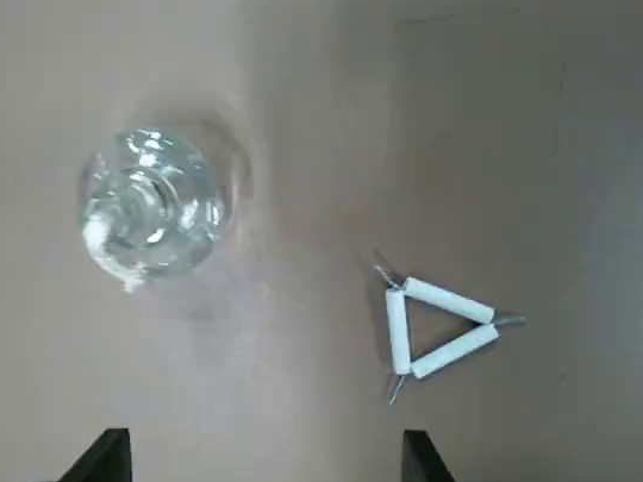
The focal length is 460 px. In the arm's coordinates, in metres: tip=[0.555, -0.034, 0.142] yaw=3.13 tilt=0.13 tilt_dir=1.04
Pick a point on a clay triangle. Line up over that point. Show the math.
Clay triangle: at (441, 332)
Going straight down, the gripper lands at: (298, 313)
Gap right in the picture: about 0.090 m
Gap up in the picture: about -0.012 m
Picture right, in the arm's axes = (cos(yaw), sin(yaw)) = (cos(3.13), sin(3.13)) = (-1.000, 0.012)
Picture up, in the arm's axes = (-sin(yaw), cos(yaw)) = (-0.012, -1.000)
Move = gap right * picture right + gap up * picture up = 0.090 * (-1.000, 0.012) + (-0.012) * (-0.012, -1.000) = (-0.090, 0.013) m
New position = tip + move = (0.555, -0.034) + (-0.090, 0.013) = (0.465, -0.021) m
Distance to move = sqrt((-0.090)^2 + 0.013^2) = 0.091 m
Lined up to begin with (within 0.02 m)? 0.091 >= 0.02, so no
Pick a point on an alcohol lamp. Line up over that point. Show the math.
Alcohol lamp: at (150, 220)
Going straight down, the gripper lands at: (298, 313)
Gap right in the picture: about -0.067 m
Gap up in the picture: about 0.065 m
Picture right, in the arm's axes = (cos(yaw), sin(yaw)) = (cos(3.13), sin(3.13)) = (-1.000, 0.012)
Picture up, in the arm's axes = (-sin(yaw), cos(yaw)) = (-0.012, -1.000)
Move = gap right * picture right + gap up * picture up = -0.067 * (-1.000, 0.012) + 0.065 * (-0.012, -1.000) = (0.066, -0.066) m
New position = tip + move = (0.555, -0.034) + (0.066, -0.066) = (0.621, -0.100) m
Distance to move = sqrt(0.066^2 + (-0.066)^2) = 0.093 m
Lined up to begin with (within 0.02 m)? 0.093 >= 0.02, so no
